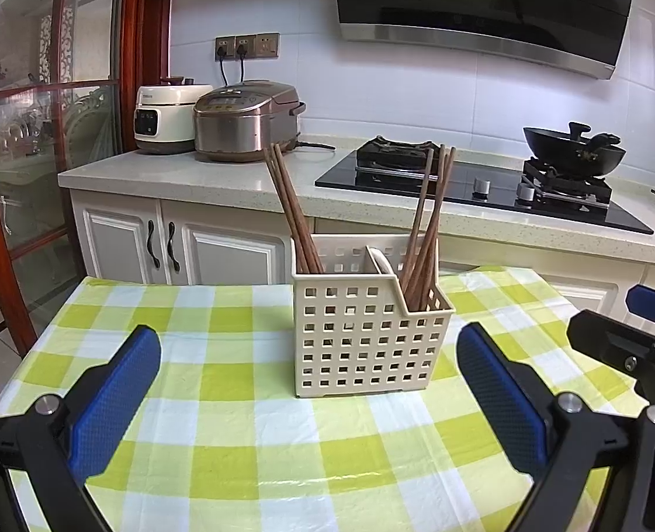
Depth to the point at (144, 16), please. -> 41.2 inches
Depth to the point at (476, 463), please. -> 10.8 inches
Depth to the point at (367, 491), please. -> 10.1 inches
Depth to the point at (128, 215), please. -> 32.3 inches
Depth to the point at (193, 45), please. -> 44.4 inches
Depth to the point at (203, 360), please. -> 15.3 inches
